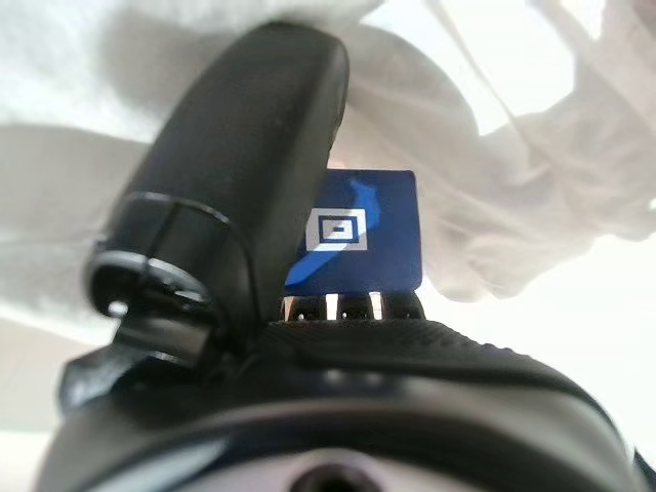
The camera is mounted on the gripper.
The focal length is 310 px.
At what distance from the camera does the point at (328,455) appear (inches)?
Roughly 1.8 inches
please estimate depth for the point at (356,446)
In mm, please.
Roughly 45 millimetres
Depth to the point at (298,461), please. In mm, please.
Roughly 45 millimetres
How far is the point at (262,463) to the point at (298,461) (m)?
Roughly 0.005 metres
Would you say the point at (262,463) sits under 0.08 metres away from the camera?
Yep
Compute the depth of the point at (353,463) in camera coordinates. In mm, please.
Roughly 45 millimetres
